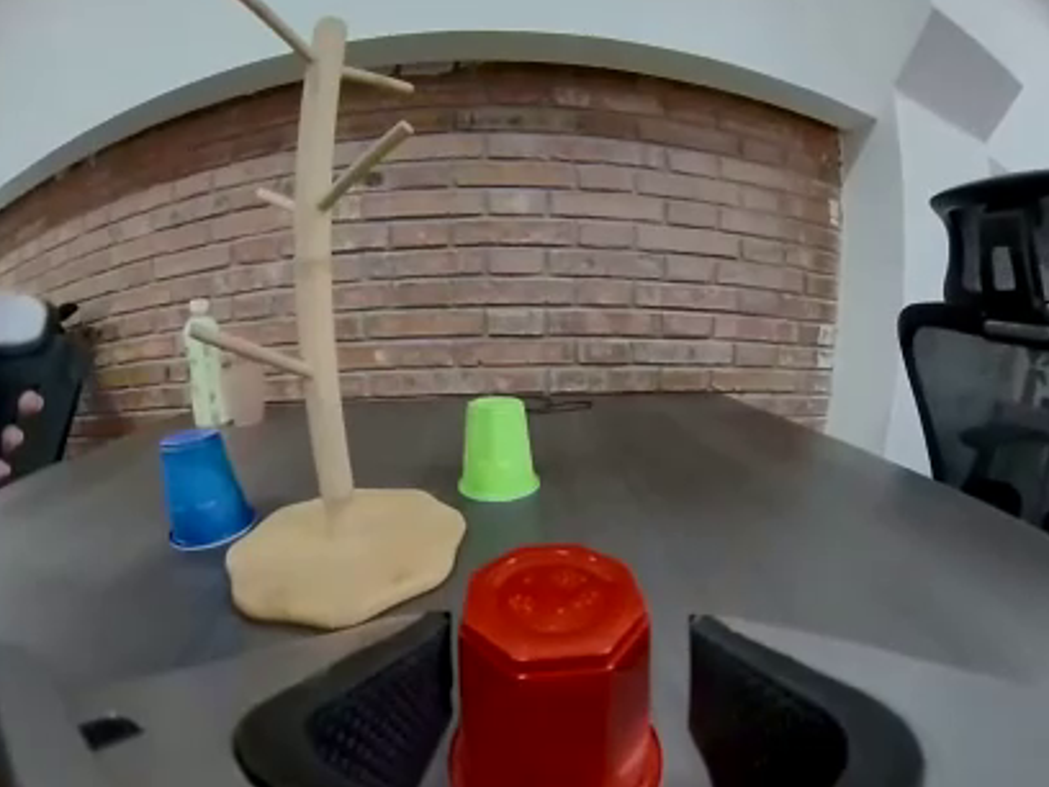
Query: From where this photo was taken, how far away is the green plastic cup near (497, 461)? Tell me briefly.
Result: The green plastic cup near (497, 461) is at a depth of 321 mm.
